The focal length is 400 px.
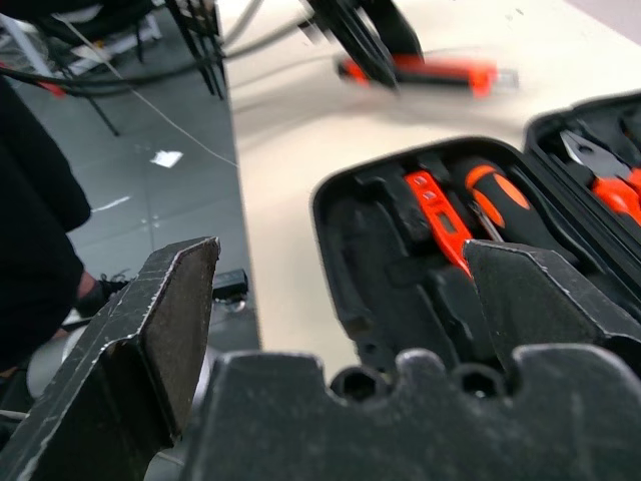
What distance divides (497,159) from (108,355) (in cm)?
26.3

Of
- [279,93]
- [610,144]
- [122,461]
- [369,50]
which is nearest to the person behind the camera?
[122,461]

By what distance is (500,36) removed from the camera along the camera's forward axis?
0.380 metres

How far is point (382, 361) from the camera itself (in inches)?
7.05

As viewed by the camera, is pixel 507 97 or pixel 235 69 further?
pixel 235 69

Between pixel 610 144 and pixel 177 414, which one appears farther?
pixel 610 144

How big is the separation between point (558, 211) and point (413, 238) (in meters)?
0.082

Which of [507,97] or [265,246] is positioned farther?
[507,97]

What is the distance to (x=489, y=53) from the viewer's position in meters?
0.361

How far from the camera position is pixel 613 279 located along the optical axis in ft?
0.633

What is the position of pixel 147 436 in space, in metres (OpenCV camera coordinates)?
(-0.027, 0.033, 0.064)

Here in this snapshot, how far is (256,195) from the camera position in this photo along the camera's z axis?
289 millimetres

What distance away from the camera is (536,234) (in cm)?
21.6

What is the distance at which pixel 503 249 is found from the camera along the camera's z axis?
84 millimetres

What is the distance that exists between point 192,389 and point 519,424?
2.20 inches

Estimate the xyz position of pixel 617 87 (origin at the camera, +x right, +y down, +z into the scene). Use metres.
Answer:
(0.233, -0.115, 0.303)

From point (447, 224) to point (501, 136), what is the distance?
107 millimetres

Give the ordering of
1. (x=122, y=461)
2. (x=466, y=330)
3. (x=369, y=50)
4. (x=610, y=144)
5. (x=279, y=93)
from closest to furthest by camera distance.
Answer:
1. (x=122, y=461)
2. (x=466, y=330)
3. (x=610, y=144)
4. (x=369, y=50)
5. (x=279, y=93)

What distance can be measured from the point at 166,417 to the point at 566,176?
251mm

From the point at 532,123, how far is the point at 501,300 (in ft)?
0.755

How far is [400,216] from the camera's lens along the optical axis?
246 millimetres

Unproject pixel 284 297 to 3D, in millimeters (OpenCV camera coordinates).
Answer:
(-17, 34, 229)

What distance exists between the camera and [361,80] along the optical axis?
1.095 ft
